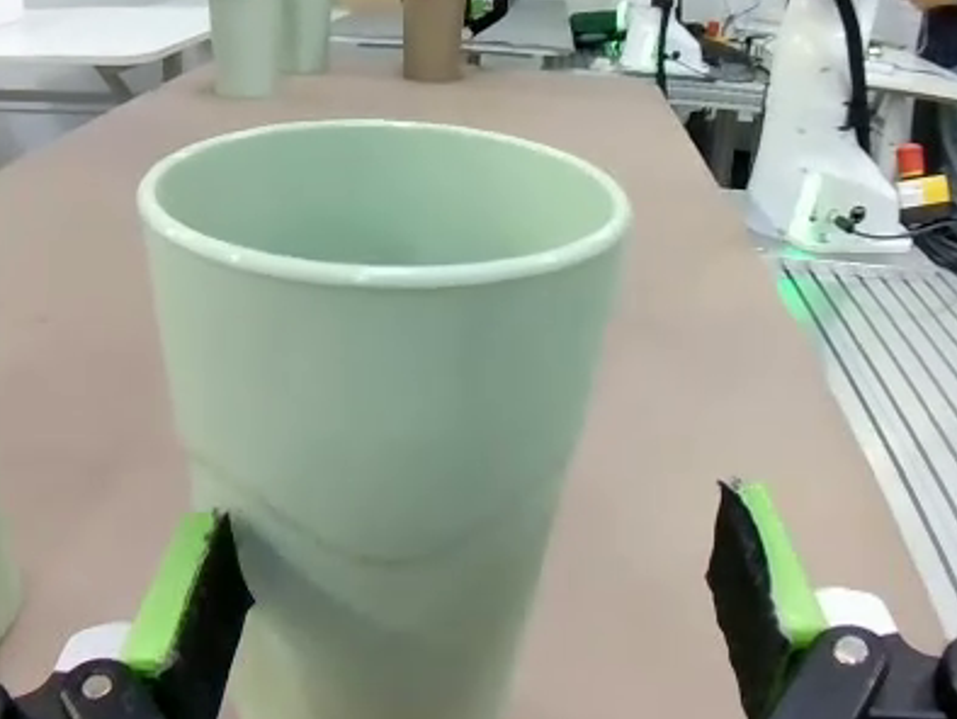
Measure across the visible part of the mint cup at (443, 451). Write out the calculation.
True size: about 7.1 cm
Edge pixels: (198, 492), (581, 428)
Size in the image = sqrt((581 - 198)^2 + (492 - 428)^2) = 388 px
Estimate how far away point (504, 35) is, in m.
2.128
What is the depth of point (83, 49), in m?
1.282
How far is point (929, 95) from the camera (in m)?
1.817
